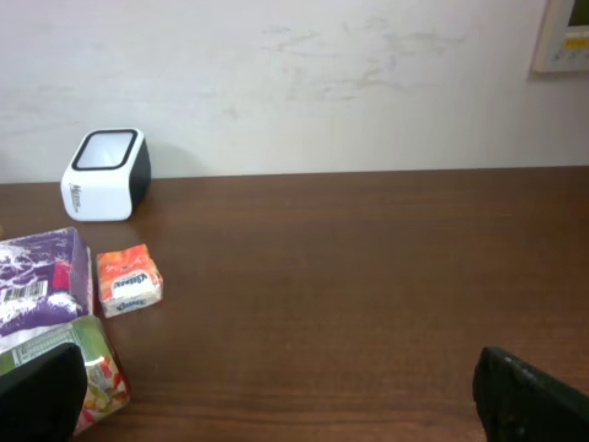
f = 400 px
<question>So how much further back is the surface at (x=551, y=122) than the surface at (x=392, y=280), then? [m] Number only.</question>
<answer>0.20</answer>
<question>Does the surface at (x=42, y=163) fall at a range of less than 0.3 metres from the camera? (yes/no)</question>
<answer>No.</answer>
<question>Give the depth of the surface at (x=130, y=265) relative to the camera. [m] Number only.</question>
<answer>0.38</answer>
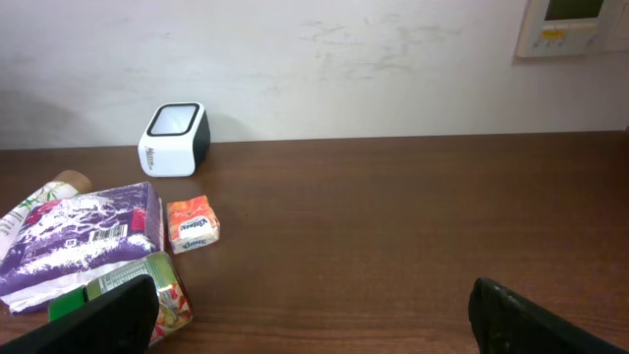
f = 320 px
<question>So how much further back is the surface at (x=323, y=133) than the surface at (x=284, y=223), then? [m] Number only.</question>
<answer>0.23</answer>
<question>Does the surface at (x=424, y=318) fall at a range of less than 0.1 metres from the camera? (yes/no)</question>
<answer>No.</answer>
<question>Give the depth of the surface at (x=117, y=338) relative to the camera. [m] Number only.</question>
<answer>0.08</answer>
